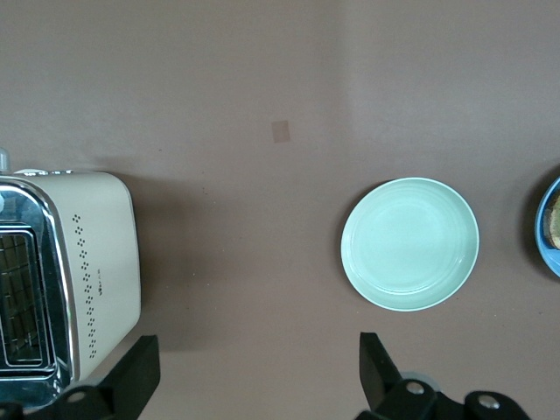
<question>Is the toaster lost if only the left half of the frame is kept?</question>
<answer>no</answer>
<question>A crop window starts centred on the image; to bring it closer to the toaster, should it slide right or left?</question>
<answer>left</answer>
